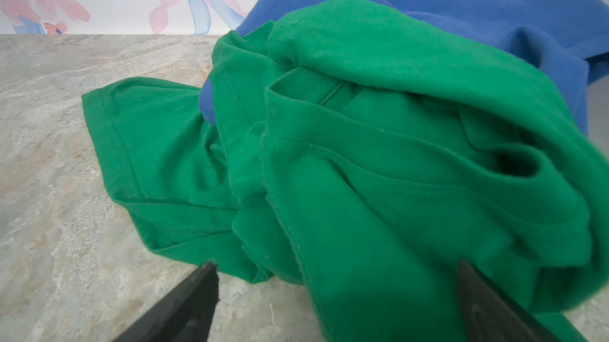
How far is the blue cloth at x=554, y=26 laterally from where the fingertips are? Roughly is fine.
Right by 0.21 m
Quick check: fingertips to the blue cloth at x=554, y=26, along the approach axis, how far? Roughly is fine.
0.19 m
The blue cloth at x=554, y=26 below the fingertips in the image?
No
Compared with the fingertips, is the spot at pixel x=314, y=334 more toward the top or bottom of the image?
Bottom
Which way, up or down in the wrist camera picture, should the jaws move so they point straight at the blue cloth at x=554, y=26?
Up
